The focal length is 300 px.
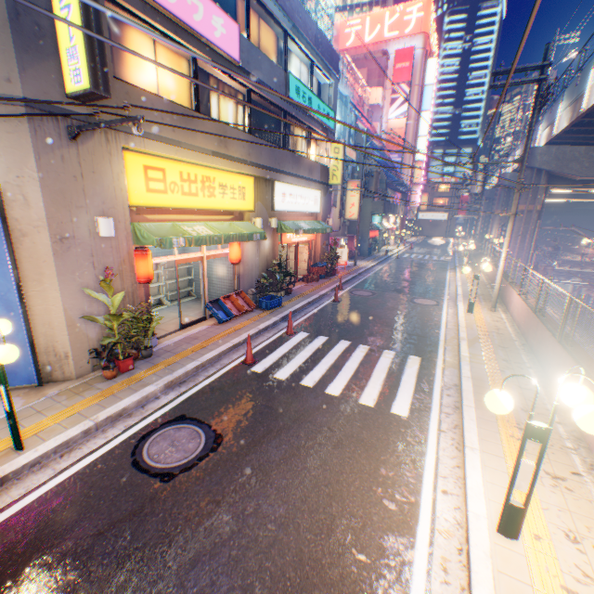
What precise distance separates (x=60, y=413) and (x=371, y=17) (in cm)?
5988

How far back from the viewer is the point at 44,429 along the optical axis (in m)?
5.39

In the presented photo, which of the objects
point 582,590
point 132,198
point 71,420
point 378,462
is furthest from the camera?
point 132,198

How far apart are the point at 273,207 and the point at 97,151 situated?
7901 mm

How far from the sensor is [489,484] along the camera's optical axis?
14.9ft

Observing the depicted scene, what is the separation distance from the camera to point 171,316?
1130cm

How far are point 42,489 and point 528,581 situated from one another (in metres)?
6.54

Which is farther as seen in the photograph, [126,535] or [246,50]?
[246,50]

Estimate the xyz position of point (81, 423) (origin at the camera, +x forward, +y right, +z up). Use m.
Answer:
(5.56, -4.04, -2.37)

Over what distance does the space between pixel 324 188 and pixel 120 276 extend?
45.4 ft

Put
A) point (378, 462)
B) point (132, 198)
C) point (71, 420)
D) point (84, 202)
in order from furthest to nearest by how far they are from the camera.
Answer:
point (132, 198), point (84, 202), point (71, 420), point (378, 462)

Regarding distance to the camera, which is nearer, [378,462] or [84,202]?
[378,462]

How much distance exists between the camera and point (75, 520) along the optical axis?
4.05 metres

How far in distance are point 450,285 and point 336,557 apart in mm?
18462

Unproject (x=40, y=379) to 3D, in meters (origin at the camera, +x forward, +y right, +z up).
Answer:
(6.58, -5.68, -1.82)

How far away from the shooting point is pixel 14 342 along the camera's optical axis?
6.22 m

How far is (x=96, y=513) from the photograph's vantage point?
13.6 feet

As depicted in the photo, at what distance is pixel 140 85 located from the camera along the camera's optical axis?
26.0 ft

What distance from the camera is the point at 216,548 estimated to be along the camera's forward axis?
3.76 metres

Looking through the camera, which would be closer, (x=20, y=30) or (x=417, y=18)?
(x=20, y=30)

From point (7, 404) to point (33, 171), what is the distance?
4.31m

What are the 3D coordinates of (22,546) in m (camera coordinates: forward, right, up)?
(3.72, -3.43, -3.12)

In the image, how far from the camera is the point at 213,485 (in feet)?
15.1
